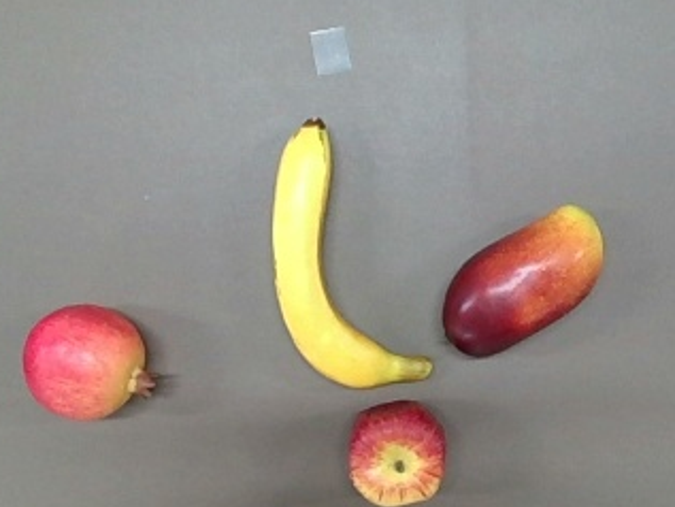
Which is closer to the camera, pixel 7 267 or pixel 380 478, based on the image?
pixel 380 478

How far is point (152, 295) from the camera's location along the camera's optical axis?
0.586m

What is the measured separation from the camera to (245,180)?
577 mm

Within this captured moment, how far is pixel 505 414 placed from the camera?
1.889ft

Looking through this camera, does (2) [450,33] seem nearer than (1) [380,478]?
No

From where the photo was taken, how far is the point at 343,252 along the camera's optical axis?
57.7cm

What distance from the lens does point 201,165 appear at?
578 millimetres

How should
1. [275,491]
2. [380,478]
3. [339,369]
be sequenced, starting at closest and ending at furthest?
[380,478] → [339,369] → [275,491]

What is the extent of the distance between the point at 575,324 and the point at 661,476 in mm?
125

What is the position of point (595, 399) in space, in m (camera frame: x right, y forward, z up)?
(0.181, 0.572, -0.103)

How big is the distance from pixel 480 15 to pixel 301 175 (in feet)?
0.535

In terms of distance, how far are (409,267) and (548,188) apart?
0.357 ft

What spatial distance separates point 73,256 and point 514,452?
0.342 meters

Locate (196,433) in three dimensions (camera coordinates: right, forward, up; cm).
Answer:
(-10.1, 58.9, -13.0)

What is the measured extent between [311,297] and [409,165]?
0.374 feet

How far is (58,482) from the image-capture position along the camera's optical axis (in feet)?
1.959

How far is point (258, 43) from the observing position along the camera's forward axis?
1.875 ft

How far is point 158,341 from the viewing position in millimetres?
587

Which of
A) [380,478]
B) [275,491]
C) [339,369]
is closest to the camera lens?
[380,478]

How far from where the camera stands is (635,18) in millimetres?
556

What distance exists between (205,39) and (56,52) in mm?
105

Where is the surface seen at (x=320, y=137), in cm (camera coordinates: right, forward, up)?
(-1.1, 54.9, 7.6)

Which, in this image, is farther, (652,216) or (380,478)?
(652,216)
